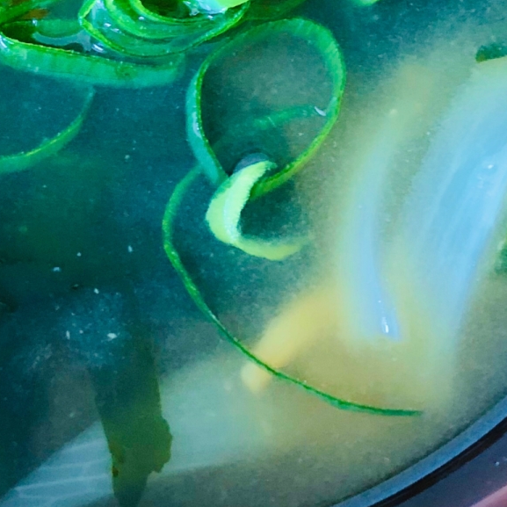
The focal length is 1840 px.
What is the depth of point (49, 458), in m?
0.14
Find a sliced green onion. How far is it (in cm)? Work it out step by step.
Location: (231, 334)
Opposite edges: (162, 228), (417, 416)
Apparent size = √((417 − 162)² + (416 − 228)²) = 317 px
Physical size ≈ 2.6 cm
Depth = focal length × physical size ÷ apparent size = 1840 × 2.6 ÷ 317 = 15.1 cm
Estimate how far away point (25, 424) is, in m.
0.14
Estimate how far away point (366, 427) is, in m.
0.14
